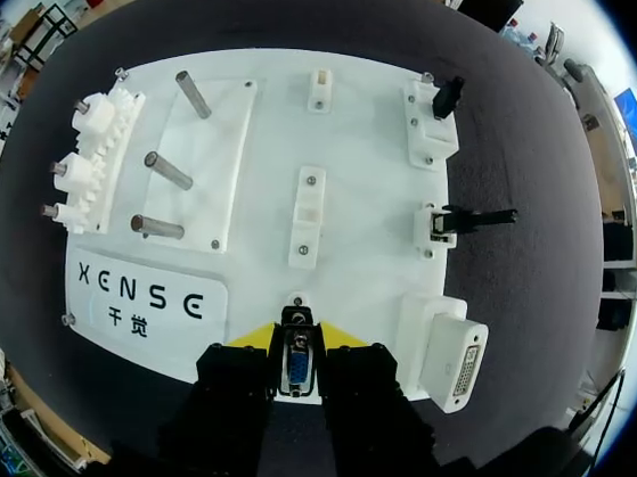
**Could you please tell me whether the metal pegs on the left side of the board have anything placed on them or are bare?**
They are bare.

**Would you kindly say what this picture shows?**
A gripper holds a connector with a blue end at the edge of a white board fitted with metal pegs, sockets and small plugs.

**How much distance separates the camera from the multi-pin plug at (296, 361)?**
Roughly 0.097 meters

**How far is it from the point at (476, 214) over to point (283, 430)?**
Roughly 0.184 meters

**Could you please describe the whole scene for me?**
A white board labelled XENSE lies on a dark table, with metal pegs and white gear-like parts on the left and connectors along the right. A black gripper at the bottom holds a connector with a blue end. Parts of a cluttered room can be seen around the edges of the table.

